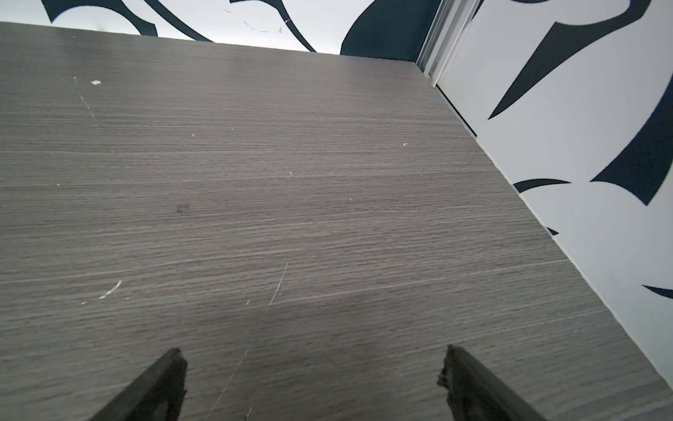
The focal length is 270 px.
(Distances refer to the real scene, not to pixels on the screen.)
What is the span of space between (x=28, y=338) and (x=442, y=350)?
0.220 m

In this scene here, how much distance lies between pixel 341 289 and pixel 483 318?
0.097 meters

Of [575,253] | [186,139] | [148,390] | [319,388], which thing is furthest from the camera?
[575,253]

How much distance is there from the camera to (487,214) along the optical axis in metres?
0.251

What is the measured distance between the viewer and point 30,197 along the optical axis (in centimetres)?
16.0

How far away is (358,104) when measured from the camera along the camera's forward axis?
32.1 cm

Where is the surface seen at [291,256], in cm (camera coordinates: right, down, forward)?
(-3.1, 2.9, 17.9)

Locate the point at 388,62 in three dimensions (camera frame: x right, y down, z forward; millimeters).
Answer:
(76, -209, 407)

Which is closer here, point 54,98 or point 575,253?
point 54,98

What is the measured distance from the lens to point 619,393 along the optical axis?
176mm

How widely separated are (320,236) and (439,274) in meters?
0.091

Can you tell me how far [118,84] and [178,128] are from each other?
0.089 meters

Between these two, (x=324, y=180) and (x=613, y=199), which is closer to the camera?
(x=324, y=180)

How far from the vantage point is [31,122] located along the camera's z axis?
0.197 metres

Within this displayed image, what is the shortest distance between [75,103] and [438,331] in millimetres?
339

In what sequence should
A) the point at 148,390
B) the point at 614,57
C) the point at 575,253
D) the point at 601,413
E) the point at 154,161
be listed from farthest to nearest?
the point at 575,253 > the point at 614,57 > the point at 154,161 > the point at 601,413 > the point at 148,390

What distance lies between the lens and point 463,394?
81 mm

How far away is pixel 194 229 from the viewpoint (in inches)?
6.86

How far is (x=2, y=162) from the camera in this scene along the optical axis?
171 mm

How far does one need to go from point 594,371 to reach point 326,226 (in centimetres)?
19.2

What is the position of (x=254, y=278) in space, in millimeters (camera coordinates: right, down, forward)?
(-52, 40, 164)

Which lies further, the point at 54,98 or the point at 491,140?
the point at 491,140

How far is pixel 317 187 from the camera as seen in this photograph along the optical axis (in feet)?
0.735
